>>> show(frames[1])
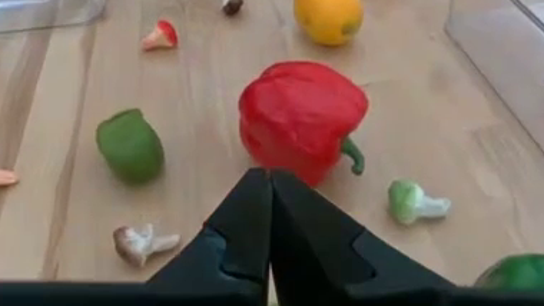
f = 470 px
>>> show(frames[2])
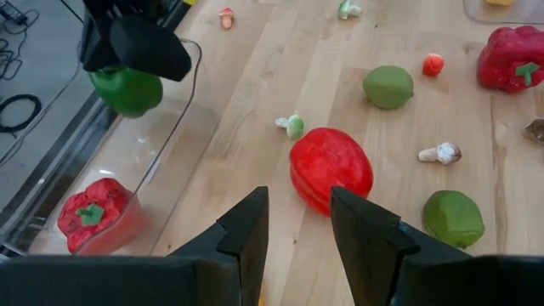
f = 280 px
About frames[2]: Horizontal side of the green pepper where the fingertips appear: right
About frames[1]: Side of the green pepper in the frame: left.
